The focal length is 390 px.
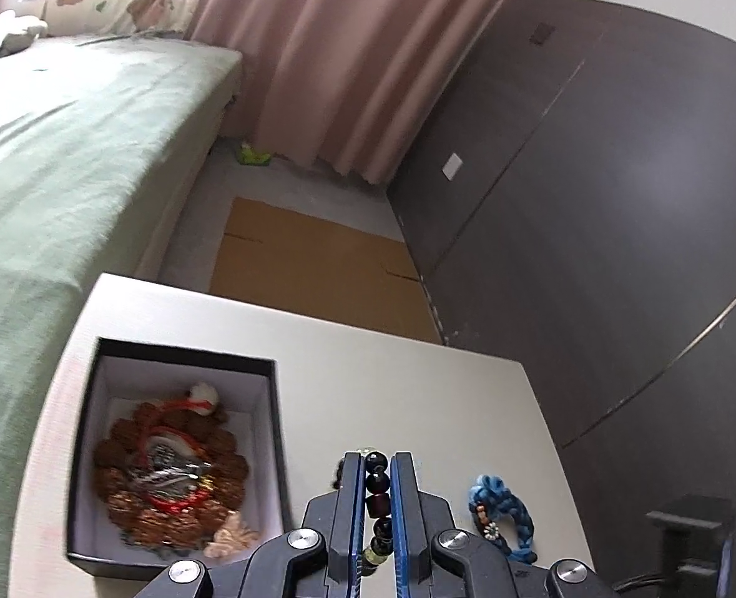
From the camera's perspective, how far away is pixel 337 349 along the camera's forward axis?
316mm

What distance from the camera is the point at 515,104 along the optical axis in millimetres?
1045

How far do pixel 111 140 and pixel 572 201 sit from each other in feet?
2.969

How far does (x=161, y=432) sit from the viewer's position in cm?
18.4

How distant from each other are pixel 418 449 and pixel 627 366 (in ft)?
1.757

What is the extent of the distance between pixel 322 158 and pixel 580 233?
1137 mm

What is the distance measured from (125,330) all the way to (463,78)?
156.1 centimetres

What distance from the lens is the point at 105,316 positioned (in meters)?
0.236

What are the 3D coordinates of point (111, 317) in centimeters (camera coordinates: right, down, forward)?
(-18.8, 0.6, 23.8)

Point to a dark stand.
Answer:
[691,555]

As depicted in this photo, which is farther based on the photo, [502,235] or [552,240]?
[502,235]

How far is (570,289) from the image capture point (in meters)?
0.756

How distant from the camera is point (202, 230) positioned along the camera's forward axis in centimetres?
105.5

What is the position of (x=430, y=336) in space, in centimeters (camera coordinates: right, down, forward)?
(18.6, 11.1, 113.3)

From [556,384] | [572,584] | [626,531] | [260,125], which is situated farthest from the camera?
[260,125]

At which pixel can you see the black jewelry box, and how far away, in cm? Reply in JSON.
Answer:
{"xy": [273, 412], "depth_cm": 18.7}

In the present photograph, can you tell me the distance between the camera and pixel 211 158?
54.68 inches

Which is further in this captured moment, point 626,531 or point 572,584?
point 626,531

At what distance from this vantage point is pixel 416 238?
1.430 m
